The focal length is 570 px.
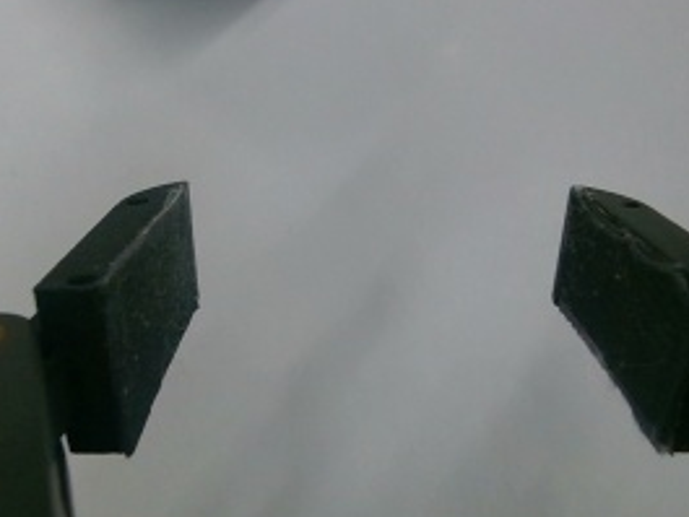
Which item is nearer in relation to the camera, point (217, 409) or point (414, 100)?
point (217, 409)

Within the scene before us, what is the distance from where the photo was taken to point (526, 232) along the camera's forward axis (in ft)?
0.651

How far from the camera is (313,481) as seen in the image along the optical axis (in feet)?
0.552

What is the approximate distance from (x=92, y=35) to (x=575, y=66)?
7.72 inches

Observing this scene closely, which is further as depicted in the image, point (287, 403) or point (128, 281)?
point (287, 403)

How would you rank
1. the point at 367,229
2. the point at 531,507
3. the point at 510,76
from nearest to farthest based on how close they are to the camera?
the point at 531,507 → the point at 367,229 → the point at 510,76

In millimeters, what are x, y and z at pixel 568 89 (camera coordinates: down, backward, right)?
(-66, -219, 88)

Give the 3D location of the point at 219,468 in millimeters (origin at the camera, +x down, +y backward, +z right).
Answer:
(62, -169, -37)

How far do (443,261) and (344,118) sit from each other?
0.067 meters

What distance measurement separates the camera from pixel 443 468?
0.170m

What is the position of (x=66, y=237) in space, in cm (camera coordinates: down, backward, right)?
(-0.7, -19.4, -9.6)

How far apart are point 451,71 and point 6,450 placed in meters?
0.205

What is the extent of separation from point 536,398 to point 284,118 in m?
0.133

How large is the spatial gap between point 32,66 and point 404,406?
0.192 m

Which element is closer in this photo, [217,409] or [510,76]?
[217,409]

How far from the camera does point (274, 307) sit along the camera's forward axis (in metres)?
0.187

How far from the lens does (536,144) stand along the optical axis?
0.692 feet

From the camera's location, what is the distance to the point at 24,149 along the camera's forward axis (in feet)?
0.675

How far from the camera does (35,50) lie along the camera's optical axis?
222 millimetres

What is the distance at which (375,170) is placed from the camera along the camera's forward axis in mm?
206

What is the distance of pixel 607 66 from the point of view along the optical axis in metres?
0.224

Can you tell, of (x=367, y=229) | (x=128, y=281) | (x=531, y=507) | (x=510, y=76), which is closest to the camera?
(x=128, y=281)

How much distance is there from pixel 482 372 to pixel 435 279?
3.4 centimetres
